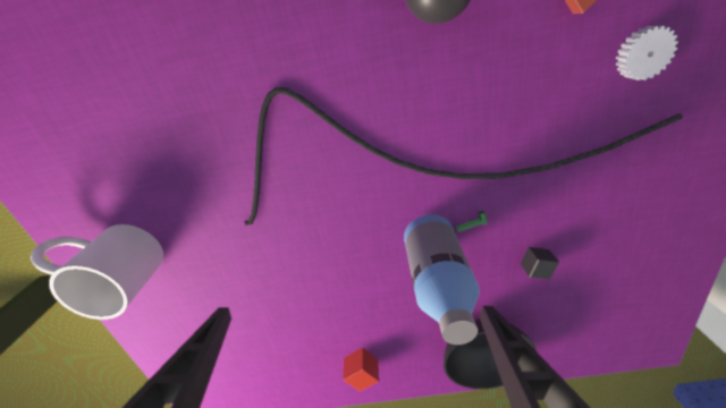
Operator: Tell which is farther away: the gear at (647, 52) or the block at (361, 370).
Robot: It would be the block.
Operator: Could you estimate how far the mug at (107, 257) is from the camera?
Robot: About 35.3 cm from the camera.
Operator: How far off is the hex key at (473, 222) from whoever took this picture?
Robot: 39.7 cm from the camera.
